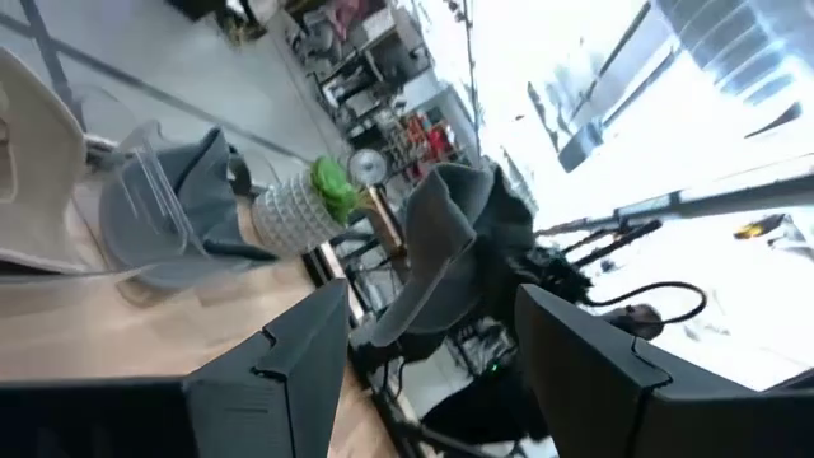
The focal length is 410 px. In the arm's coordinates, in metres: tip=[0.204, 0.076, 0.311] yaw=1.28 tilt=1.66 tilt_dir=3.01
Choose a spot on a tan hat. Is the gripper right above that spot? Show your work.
Tan hat: at (41, 132)
Going straight down, the gripper lands: below the picture
Offset right in the picture ≈ -0.206 m
Offset up in the picture ≈ 0.229 m
Picture right, in the arm's axes = (cos(yaw), sin(yaw)) = (cos(1.28), sin(1.28)) = (0.287, 0.958)
Picture up, in the arm's axes = (-sin(yaw), cos(yaw)) = (-0.958, 0.287)
Move = offset right × picture right + offset up × picture up = -0.206 × (0.287, 0.958) + 0.229 × (-0.958, 0.287) = (-0.279, -0.132) m
Goal = tip + move = (0.204, 0.076) + (-0.279, -0.132) = (-0.075, -0.056) m
Distance to move = √((-0.279)² + (-0.132)²) = 0.309 m
Lined up (within 0.02 m)? 0.309 ≥ 0.02, so no
